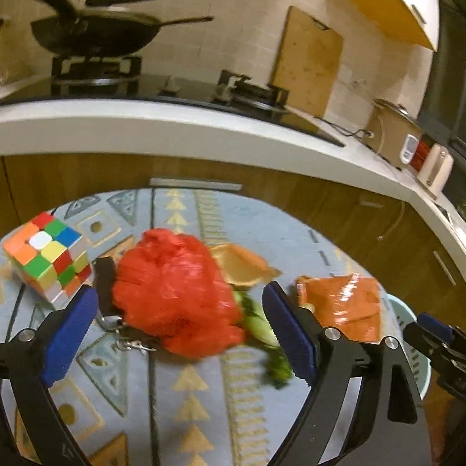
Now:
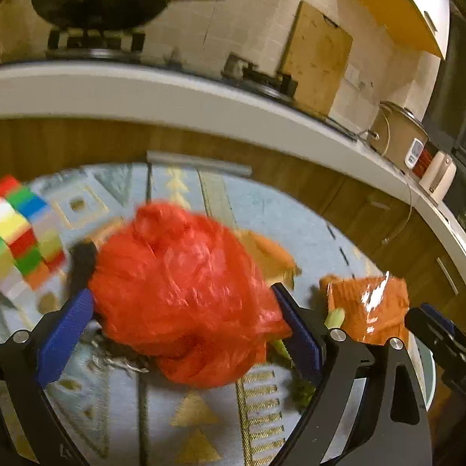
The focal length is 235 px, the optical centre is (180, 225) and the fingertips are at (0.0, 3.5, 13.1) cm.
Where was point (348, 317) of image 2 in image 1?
[317, 311]
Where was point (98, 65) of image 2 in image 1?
[102, 103]
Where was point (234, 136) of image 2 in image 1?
[224, 160]
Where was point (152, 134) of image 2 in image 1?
[154, 161]
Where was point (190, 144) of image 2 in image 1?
[186, 166]
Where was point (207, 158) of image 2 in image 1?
[202, 178]
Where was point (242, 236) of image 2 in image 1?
[223, 248]
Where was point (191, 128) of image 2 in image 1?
[186, 157]
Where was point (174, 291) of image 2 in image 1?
[169, 291]
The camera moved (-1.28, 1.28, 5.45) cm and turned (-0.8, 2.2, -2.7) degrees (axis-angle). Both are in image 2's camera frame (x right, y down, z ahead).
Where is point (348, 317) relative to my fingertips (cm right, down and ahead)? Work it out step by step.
In image 1: (317, 311)
Lens distortion: too large to triangulate
Estimated depth ≈ 14.3 cm
Right of the camera ≈ 13.6 cm
Down from the camera ≈ 7.5 cm
From the fingertips = (right, down, depth) - fingertips = (13.6, 7.5, 14.3) - (0.0, 3.5, 13.1) = (13.6, 4.0, 1.2) cm
Would closing now pinch that exact spot? no
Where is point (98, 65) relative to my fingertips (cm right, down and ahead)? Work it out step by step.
In image 1: (102, 103)
Lens distortion: too large to triangulate
Estimated depth ≈ 22.3 cm
Right of the camera ≈ -10.0 cm
Down from the camera ≈ -19.3 cm
From the fingertips = (right, down, depth) - fingertips = (-10.0, -19.3, 22.3) - (0.0, 3.5, 13.1) = (-10.0, -22.8, 9.2) cm
Would closing now pinch that exact spot? no
